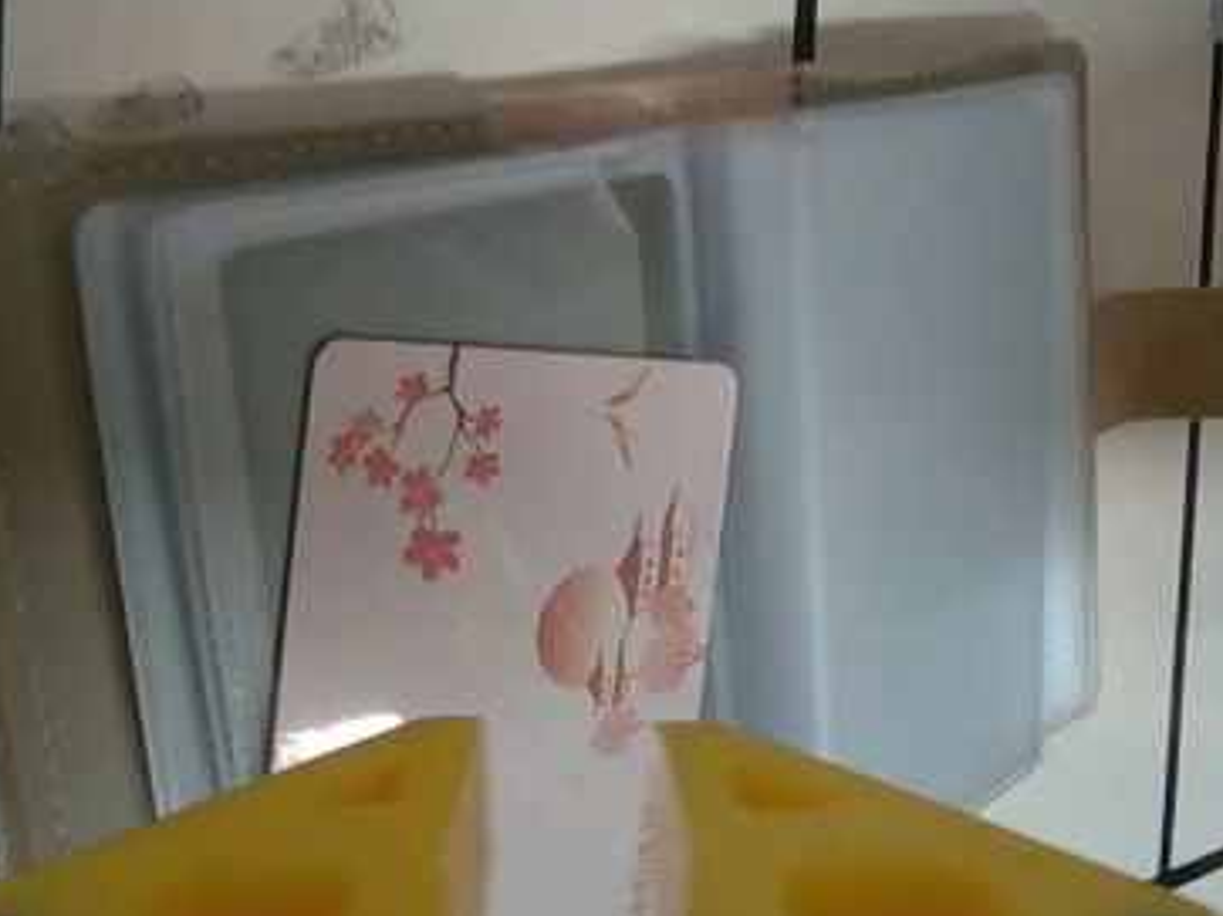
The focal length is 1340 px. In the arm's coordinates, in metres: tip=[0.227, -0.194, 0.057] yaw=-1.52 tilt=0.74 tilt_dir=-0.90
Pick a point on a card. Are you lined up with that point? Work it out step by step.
Card: at (508, 508)
Spot straight below the gripper: (331, 648)
Error right in the picture ≈ 0.020 m
Error up in the picture ≈ 0.011 m
Picture right, in the arm's axes = (cos(yaw), sin(yaw)) = (cos(-1.52), sin(-1.52)) = (0.051, -0.999)
Picture up, in the arm's axes = (-sin(yaw), cos(yaw)) = (0.999, 0.051)
Move = error right * picture right + error up * picture up = 0.020 * (0.051, -0.999) + 0.011 * (0.999, 0.051) = (0.012, -0.019) m
Goal = tip + move = (0.227, -0.194) + (0.012, -0.019) = (0.239, -0.213) m
Distance to move = sqrt(0.012^2 + (-0.019)^2) = 0.022 m
Lined up (within 0.02 m)? 0.022 >= 0.02, so no
